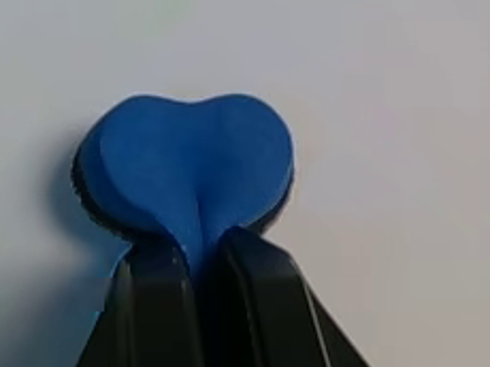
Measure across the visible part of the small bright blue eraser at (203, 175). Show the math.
Real size ≈ 3.2 cm
Edges: (104, 116), (272, 217)
Size in pixels = sqrt((272 - 104)^2 + (217 - 116)^2) = 196 px
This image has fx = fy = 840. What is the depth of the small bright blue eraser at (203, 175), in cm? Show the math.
Distance from the camera = focal length * real size / size in pixels = 840 * 3.2 / 196 = 13.7 cm
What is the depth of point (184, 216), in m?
0.132
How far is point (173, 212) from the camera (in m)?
0.132
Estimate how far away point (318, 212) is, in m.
0.180
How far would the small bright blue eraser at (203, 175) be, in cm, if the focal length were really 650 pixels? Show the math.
Distance from the camera = focal length * real size / size in pixels = 650 * 3.2 / 196 = 10.6 cm
